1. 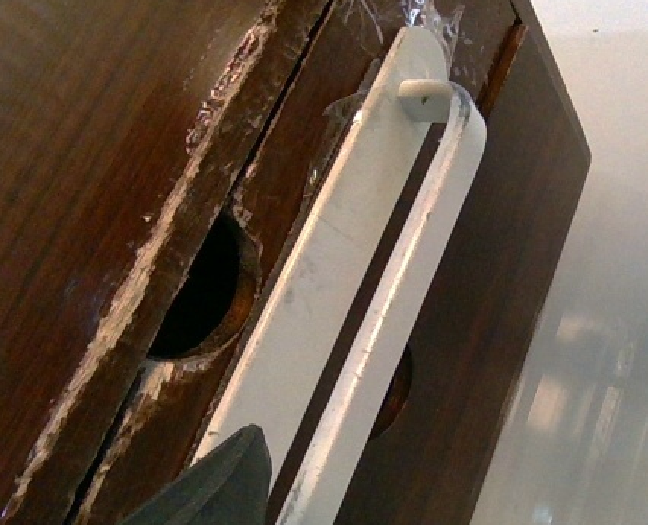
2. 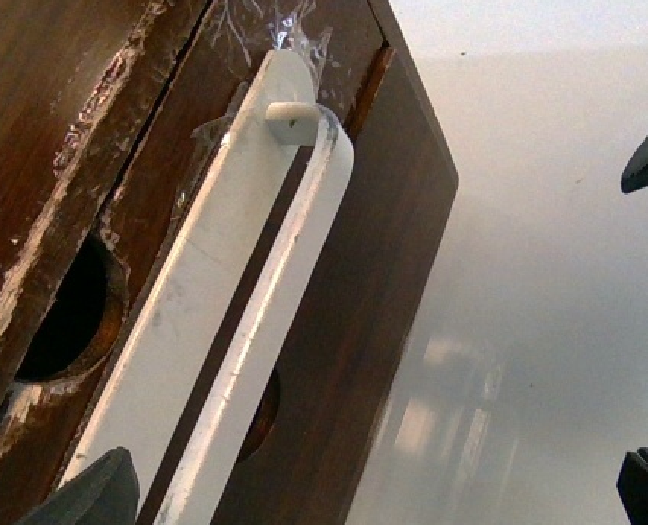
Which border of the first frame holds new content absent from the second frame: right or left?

left

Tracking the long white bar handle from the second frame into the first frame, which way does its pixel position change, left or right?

right

